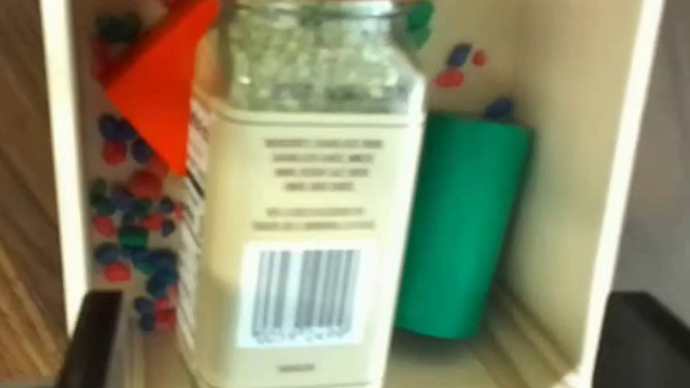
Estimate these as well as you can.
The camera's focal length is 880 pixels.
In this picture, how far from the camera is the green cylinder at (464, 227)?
About 9.7 in.
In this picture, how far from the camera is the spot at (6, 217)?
About 9.6 in.
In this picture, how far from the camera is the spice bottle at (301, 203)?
About 6.8 in.
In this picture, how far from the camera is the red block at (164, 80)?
About 7.8 in.
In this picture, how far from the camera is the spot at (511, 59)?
About 10.3 in.
